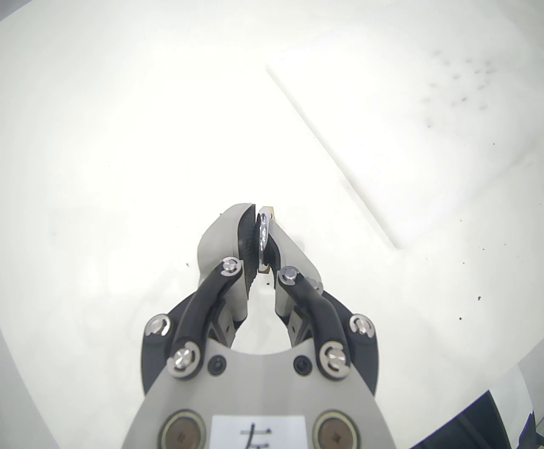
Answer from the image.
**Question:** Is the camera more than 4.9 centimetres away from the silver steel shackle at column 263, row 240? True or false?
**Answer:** True

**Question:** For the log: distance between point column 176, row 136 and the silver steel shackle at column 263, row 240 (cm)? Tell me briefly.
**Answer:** About 13.4 centimetres apart.

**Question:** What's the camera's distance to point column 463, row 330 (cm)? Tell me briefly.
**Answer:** About 16.6 centimetres.

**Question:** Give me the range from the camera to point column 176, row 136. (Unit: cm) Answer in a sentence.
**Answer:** It's roughly 17.0 centimetres from the lens.

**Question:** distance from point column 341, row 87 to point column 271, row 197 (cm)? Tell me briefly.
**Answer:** Around 11.9 centimetres.

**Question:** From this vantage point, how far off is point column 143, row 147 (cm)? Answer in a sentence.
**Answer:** I'd say 16.9 centimetres.

